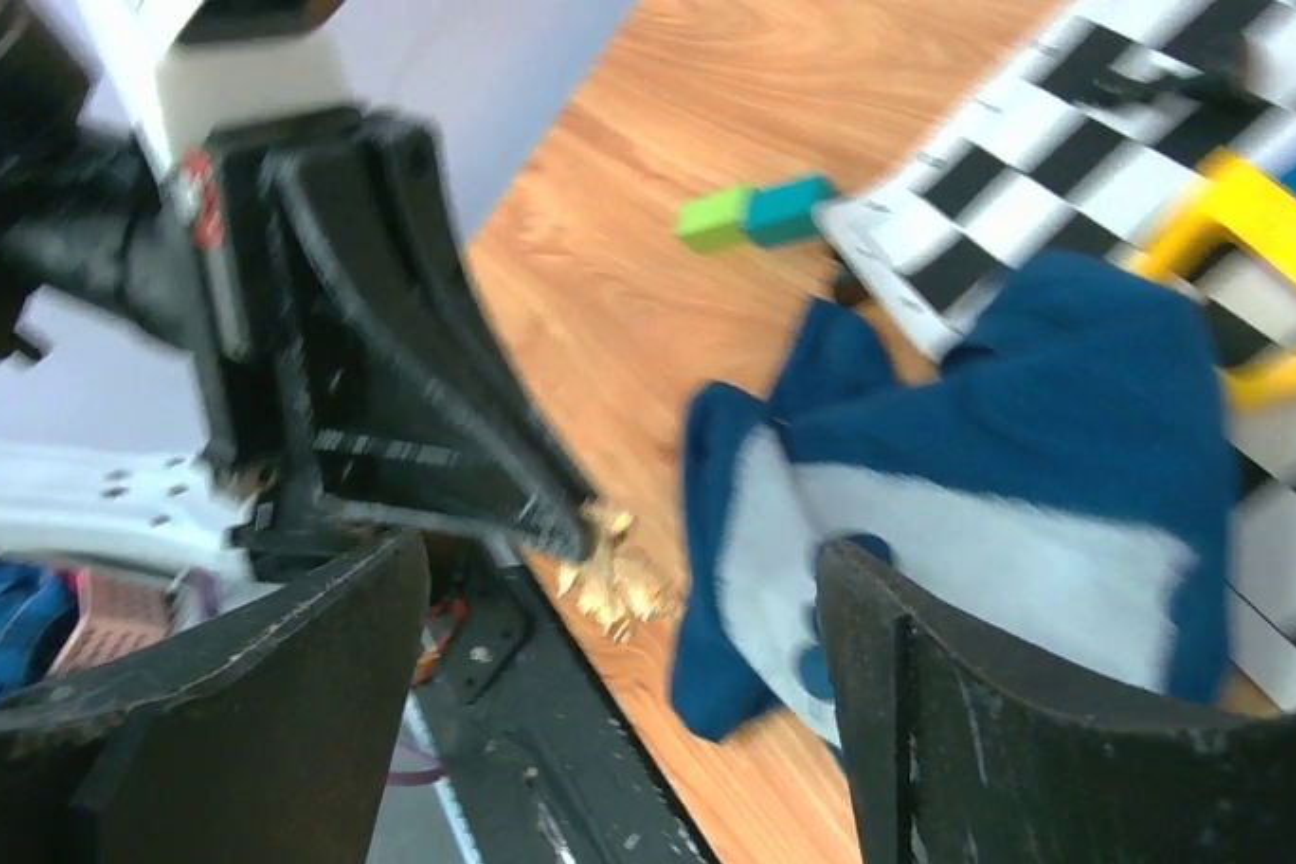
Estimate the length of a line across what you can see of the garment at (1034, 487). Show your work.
Actual size ≈ 19.0 cm
Opposite edges: (686, 527), (1234, 465)
Apparent size = √((1234 - 686)² + (527 - 465)²) = 551 px
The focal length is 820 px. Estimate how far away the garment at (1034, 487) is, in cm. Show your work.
Distance from the camera = focal length × actual size / apparent size = 820 × 19.0 / 551 = 28.3 cm
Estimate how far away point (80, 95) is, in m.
0.210
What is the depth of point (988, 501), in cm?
28.2
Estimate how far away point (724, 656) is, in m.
0.361
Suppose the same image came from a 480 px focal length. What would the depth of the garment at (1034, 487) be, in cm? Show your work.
Distance from the camera = focal length × actual size / apparent size = 480 × 19.0 / 551 = 16.6 cm
